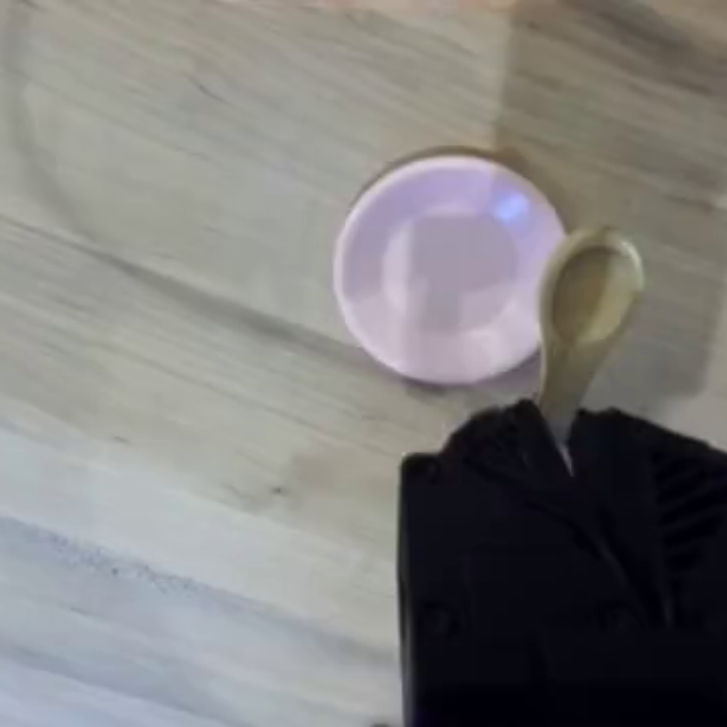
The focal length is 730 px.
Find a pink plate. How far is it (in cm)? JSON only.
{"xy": [455, 229], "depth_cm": 24.7}
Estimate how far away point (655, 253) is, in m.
0.250
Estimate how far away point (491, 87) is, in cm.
23.0
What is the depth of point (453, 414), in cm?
28.5
